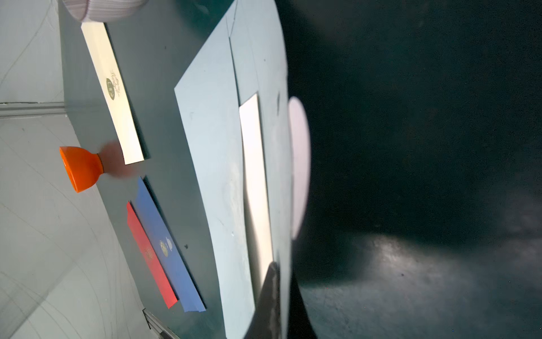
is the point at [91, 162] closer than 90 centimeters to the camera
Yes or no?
Yes.
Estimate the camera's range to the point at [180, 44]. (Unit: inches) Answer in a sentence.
The depth of the point at [180, 44] is 6.3 inches.
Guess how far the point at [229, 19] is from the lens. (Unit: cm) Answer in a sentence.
Along the camera's viewing axis, the point at [229, 19] is 11.9 centimeters out.
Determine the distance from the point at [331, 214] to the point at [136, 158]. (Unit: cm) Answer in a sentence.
In the real scene, the point at [331, 214] and the point at [136, 158] are separated by 32.5 centimeters, point to point.
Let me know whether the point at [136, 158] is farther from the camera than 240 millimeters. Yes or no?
Yes.
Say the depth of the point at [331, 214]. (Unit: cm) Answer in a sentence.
The point at [331, 214] is at a depth of 11.2 centimeters.
